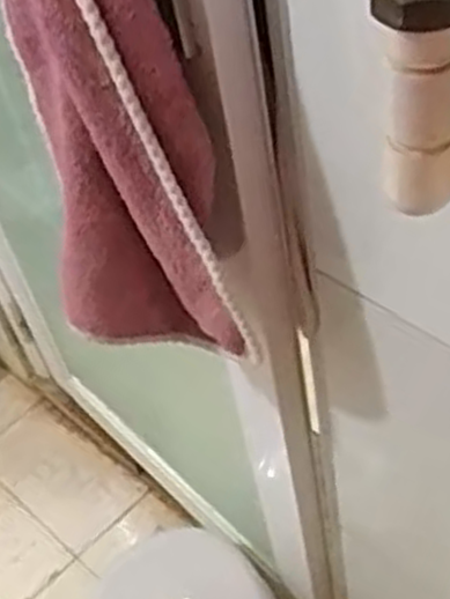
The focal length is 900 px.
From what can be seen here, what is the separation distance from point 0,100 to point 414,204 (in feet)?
2.191

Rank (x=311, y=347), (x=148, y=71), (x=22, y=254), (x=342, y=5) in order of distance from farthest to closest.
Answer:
(x=22, y=254) → (x=311, y=347) → (x=148, y=71) → (x=342, y=5)

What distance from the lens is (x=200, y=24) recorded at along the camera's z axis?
1.795 ft

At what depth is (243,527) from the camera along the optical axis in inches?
48.59

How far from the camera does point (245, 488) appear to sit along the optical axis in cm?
115.9

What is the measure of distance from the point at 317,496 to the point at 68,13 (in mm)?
616

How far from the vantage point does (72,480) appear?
1.544m

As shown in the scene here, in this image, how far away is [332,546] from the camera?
1021 millimetres

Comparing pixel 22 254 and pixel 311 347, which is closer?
pixel 311 347

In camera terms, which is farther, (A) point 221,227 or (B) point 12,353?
(B) point 12,353

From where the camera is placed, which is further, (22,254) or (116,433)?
(116,433)

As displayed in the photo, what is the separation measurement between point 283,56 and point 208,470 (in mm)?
786

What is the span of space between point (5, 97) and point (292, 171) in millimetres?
451

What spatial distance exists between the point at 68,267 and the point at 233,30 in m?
0.204

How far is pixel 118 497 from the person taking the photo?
149.0 centimetres

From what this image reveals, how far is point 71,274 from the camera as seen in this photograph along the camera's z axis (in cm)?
65.2

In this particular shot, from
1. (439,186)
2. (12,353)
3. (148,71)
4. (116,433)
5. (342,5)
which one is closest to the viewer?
(439,186)

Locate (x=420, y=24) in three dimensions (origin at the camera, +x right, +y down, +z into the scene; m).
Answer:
(0.075, -0.105, 0.344)

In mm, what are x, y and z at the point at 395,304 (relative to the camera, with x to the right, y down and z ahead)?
(118, 4, 623)

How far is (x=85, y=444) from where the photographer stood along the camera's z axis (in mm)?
1559

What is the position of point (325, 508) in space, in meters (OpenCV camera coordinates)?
(0.109, 0.226, 0.968)

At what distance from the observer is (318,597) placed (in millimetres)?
1144

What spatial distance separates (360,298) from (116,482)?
3.097 feet
